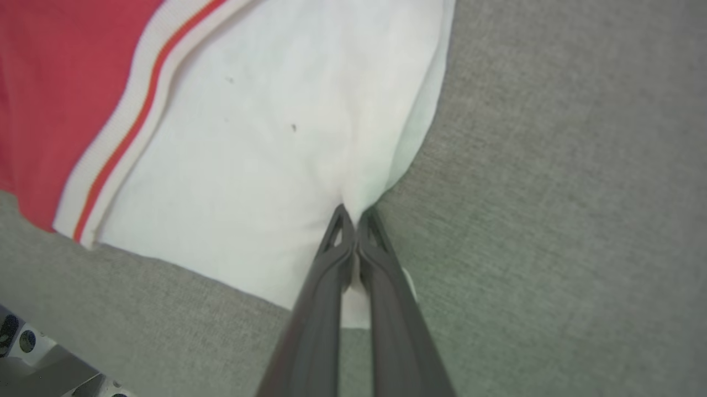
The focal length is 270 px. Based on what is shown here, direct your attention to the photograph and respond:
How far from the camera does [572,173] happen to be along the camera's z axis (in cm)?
9.4

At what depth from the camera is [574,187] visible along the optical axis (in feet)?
0.310

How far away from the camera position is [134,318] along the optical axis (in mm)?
108

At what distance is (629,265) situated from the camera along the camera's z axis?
0.093 metres

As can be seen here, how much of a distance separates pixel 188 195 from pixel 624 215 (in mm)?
165

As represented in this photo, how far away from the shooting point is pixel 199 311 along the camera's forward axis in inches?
4.24

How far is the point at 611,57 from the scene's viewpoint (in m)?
0.094

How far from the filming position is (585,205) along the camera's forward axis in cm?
9.4

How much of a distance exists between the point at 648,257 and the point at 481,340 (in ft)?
0.226

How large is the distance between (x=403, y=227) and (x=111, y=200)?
12.0 cm

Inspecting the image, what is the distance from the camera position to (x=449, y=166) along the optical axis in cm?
9.9

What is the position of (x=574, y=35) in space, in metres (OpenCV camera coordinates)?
(0.080, -0.059, 0.093)

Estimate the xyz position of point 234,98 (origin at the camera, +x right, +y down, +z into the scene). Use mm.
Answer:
(-46, -38, 103)

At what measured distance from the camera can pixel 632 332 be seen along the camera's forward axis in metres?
0.094

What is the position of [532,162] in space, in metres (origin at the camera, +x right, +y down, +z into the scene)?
(0.065, -0.012, 0.096)

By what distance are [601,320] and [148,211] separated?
0.179 meters

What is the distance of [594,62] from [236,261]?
6.04 inches

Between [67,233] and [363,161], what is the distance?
0.127 metres
